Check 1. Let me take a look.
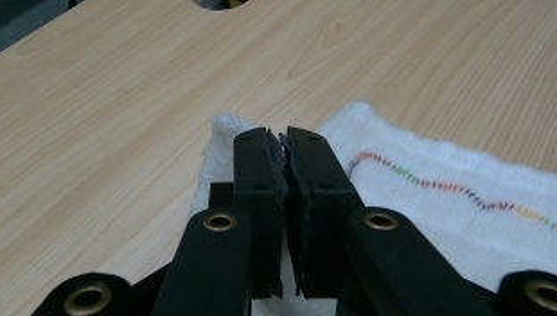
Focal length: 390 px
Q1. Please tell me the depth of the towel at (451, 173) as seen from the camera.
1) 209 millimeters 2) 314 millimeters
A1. 1

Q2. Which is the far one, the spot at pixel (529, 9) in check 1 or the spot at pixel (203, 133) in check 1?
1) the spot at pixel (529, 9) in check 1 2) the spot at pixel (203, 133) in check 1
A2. 1

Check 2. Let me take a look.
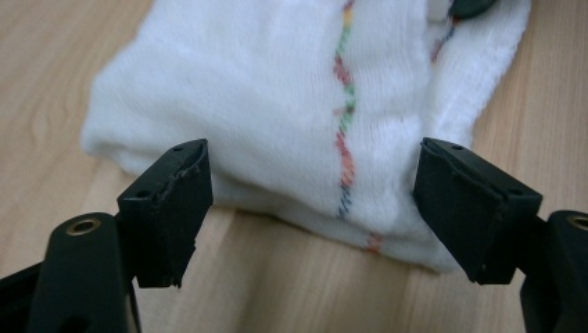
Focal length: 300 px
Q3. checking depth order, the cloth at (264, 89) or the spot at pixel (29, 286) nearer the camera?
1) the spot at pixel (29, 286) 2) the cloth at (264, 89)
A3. 1

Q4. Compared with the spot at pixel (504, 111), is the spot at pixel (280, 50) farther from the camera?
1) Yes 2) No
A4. 2

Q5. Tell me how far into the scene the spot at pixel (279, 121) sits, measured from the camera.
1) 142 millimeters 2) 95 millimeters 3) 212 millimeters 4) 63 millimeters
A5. 2

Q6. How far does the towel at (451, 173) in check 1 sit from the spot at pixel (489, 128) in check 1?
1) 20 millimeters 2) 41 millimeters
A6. 2

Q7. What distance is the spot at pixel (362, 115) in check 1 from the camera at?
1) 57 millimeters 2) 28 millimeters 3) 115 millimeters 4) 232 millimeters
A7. 4

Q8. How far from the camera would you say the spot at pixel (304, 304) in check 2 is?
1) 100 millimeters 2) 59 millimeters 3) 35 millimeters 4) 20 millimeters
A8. 1

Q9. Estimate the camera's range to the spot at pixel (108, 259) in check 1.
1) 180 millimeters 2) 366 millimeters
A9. 1

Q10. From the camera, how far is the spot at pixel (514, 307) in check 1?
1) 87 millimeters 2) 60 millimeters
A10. 2

